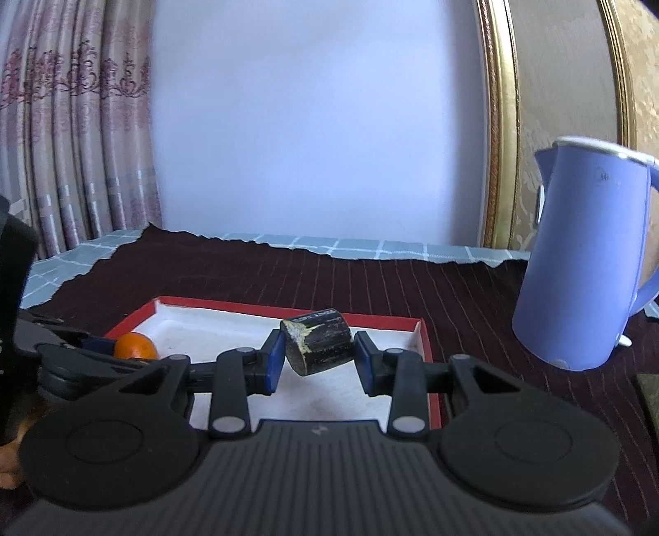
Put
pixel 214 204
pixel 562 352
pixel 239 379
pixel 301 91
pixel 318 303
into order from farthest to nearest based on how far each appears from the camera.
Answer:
pixel 214 204, pixel 301 91, pixel 318 303, pixel 562 352, pixel 239 379

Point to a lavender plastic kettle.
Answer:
[584, 256]

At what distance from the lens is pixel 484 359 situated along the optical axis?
0.877ft

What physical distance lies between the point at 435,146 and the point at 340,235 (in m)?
0.376

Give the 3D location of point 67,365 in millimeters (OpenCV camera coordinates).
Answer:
(-127, 52, 108)

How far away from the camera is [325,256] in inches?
21.11

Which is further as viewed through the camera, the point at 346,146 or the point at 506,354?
the point at 346,146

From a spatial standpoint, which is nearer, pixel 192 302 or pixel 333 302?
pixel 192 302

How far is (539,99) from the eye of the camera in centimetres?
47.2

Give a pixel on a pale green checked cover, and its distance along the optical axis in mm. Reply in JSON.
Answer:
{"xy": [370, 245], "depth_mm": 605}

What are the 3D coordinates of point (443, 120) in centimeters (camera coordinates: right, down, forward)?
(31.0, -35.9, 67.1)

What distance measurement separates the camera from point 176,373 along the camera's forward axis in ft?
0.243

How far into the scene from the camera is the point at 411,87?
66.9cm

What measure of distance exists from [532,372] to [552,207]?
0.166 meters

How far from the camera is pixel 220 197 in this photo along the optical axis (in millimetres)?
1025

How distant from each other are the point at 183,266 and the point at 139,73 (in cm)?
105.7

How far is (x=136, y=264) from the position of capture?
1.762 ft

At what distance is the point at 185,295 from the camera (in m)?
0.420

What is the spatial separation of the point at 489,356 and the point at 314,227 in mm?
713
